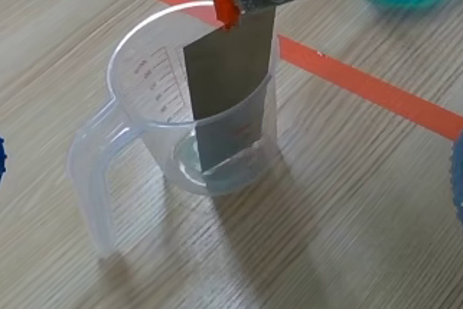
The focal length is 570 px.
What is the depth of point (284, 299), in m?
0.299
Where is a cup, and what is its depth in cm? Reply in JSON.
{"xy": [166, 145], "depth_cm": 30.5}
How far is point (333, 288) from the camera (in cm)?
29.8
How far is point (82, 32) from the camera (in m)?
0.483
